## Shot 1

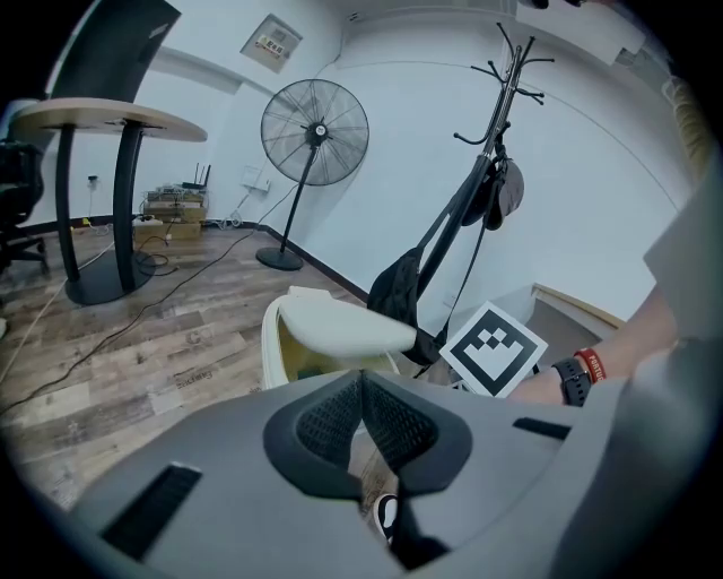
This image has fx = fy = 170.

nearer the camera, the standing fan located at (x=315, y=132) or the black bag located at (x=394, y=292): the black bag
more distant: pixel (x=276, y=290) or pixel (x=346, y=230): pixel (x=346, y=230)
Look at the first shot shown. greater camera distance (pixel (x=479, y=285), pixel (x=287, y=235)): pixel (x=287, y=235)
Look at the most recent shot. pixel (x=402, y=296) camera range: 0.494 m
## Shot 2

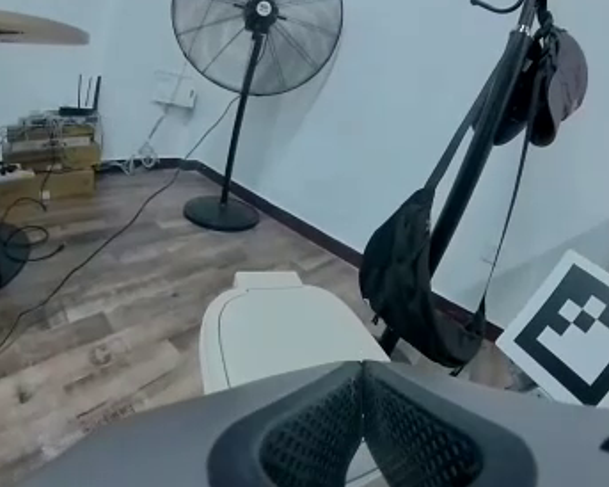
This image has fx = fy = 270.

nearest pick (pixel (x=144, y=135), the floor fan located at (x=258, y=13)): the floor fan located at (x=258, y=13)
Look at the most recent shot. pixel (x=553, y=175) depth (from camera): 0.794 m
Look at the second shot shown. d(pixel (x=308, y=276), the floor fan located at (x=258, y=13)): 1.310 m
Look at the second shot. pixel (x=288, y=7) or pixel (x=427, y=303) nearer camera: pixel (x=427, y=303)
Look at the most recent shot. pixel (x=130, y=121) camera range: 1.787 m
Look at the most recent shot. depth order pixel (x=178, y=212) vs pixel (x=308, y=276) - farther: pixel (x=178, y=212)
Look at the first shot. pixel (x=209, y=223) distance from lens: 1.457 m
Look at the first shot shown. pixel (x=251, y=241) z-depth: 1.623 m
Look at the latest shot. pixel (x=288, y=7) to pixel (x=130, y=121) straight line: 1.390 m
